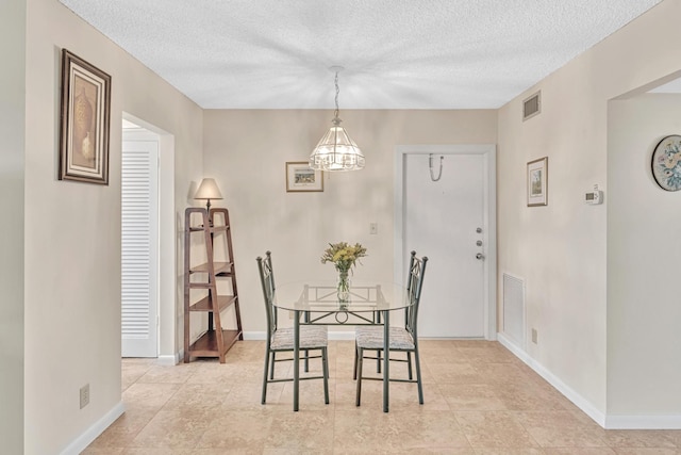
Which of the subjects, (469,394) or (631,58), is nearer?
(631,58)

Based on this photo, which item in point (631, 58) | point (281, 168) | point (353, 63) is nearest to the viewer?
point (631, 58)

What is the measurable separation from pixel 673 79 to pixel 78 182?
313 centimetres

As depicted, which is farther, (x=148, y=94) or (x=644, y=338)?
(x=148, y=94)

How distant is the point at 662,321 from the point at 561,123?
146 cm

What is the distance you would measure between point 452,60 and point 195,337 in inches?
129

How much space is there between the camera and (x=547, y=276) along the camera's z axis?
3.38m

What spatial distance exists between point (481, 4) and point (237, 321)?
11.4 feet

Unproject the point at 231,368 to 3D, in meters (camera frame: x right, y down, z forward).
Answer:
(-0.91, 1.17, 3.63)

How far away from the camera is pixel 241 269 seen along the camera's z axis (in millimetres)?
4438

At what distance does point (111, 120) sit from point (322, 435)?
2.27m

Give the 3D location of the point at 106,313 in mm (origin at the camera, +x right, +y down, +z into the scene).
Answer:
(-1429, 527, 2666)

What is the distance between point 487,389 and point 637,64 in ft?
7.52

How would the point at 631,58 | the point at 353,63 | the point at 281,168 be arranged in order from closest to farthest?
the point at 631,58 < the point at 353,63 < the point at 281,168

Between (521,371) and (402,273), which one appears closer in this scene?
(521,371)

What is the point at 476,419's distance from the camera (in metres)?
2.72

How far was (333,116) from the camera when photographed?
440cm

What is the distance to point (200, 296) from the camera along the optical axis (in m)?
4.21

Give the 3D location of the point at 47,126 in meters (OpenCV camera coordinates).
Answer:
(-1.41, -0.48, 2.09)

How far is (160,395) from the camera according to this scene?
310 cm

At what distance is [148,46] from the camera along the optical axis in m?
2.80

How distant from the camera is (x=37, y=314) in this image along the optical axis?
2.04m

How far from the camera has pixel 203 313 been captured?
4363 millimetres
